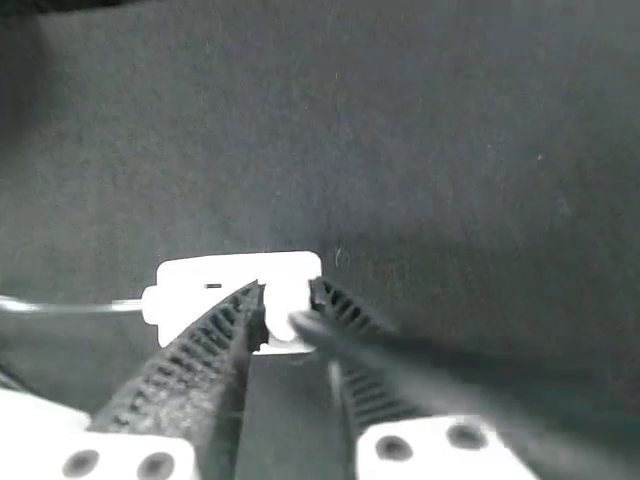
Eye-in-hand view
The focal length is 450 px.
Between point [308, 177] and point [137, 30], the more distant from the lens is point [137, 30].
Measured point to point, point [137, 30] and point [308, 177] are 13.3 centimeters apart.
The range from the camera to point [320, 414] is 17.6 centimeters.
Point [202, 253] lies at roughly 20.4 centimeters from the camera.
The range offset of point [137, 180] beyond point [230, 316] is 10.3 centimeters.
